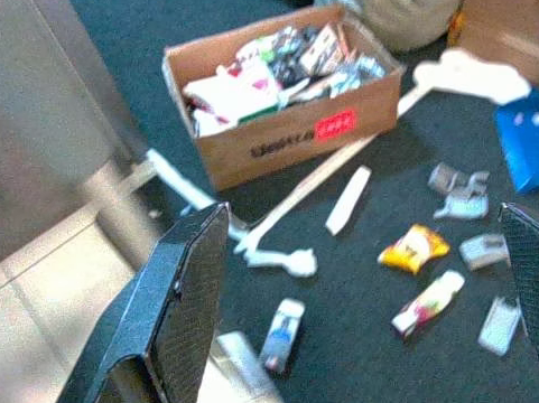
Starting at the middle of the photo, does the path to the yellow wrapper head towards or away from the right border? towards
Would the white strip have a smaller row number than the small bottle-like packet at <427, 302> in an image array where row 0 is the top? yes
